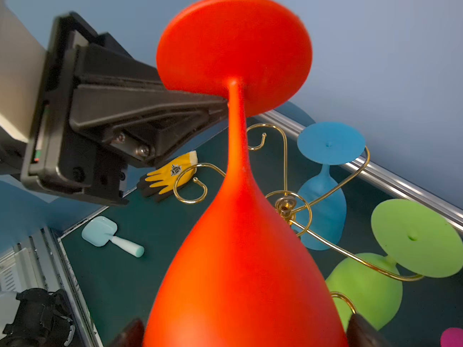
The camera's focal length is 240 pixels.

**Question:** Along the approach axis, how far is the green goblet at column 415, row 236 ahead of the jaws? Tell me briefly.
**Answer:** 114 millimeters more.

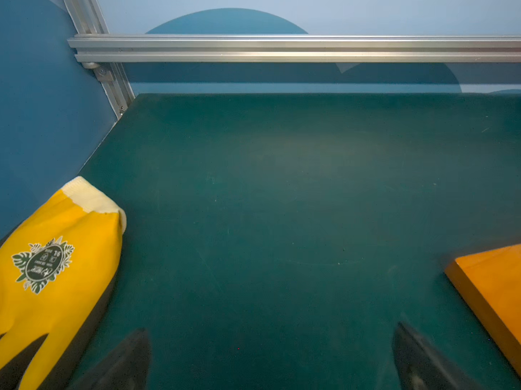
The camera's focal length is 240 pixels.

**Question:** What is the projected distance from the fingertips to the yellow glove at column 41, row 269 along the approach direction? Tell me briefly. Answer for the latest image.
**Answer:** Roughly 81 millimeters ahead of the tips.

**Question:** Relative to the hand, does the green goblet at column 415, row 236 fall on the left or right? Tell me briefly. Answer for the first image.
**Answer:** Right, no doubt.

